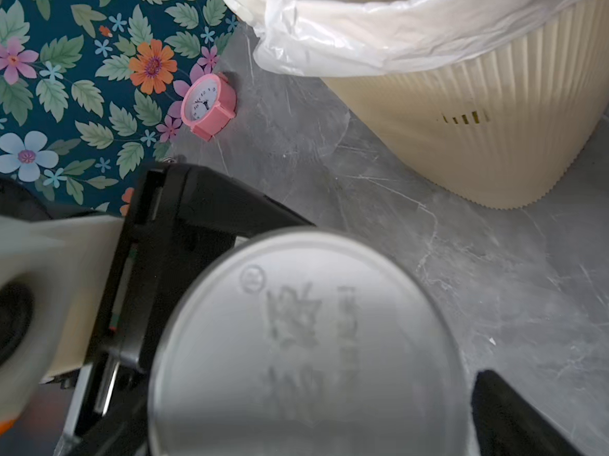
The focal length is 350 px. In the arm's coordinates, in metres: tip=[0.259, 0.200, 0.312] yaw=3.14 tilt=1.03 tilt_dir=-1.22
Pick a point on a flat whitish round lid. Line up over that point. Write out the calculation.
Flat whitish round lid: at (305, 374)
Spot straight below the gripper: (314, 390)
Error right in the picture ≈ 0.012 m, after correcting for the viewing angle (in raw pixels, the point is left of the landing spot)
Error up in the picture ≈ 0.003 m
Picture right, in the arm's axes = (cos(yaw), sin(yaw)) = (cos(3.14), sin(3.14)) = (-1.000, 0.002)
Picture up, in the arm's axes = (-sin(yaw), cos(yaw)) = (-0.002, -1.000)
Move = error right × picture right + error up × picture up = 0.012 × (-1.000, 0.002) + 0.003 × (-0.002, -1.000) = (-0.012, -0.003) m
Goal = tip + move = (0.259, 0.200) + (-0.012, -0.003) = (0.247, 0.197) m
Length of the move = √((-0.012)² + (-0.003)²) = 0.012 m
Already lined up (within 0.02 m)? 0.012 < 0.02, so yes
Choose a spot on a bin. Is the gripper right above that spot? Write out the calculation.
Bin: at (499, 147)
Spot straight below the gripper: (314, 390)
Error right in the picture ≈ 0.063 m
Error up in the picture ≈ 0.130 m
Picture right, in the arm's axes = (cos(yaw), sin(yaw)) = (cos(3.14), sin(3.14)) = (-1.000, 0.002)
Picture up, in the arm's axes = (-sin(yaw), cos(yaw)) = (-0.002, -1.000)
Move = error right × picture right + error up × picture up = 0.063 × (-1.000, 0.002) + 0.130 × (-0.002, -1.000) = (-0.063, -0.130) m
Goal = tip + move = (0.259, 0.200) + (-0.063, -0.130) = (0.196, 0.070) m
Length of the move = √((-0.063)² + (-0.130)²) = 0.144 m
Lined up (within 0.02 m)? 0.144 ≥ 0.02, so no
